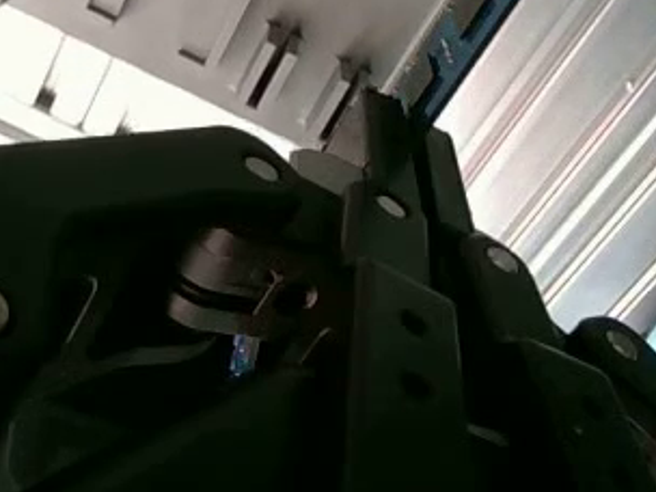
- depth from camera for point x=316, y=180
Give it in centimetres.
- The camera is 13.4 cm from point x=316, y=180.
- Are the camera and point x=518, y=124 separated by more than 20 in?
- No
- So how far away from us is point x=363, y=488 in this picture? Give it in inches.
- The depth is 2.9 in.
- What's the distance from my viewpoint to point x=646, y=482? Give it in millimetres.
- Roughly 90 mm from the viewpoint.
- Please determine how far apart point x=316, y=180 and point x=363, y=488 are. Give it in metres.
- That's roughly 0.067 m.
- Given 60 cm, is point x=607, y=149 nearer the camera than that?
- Yes
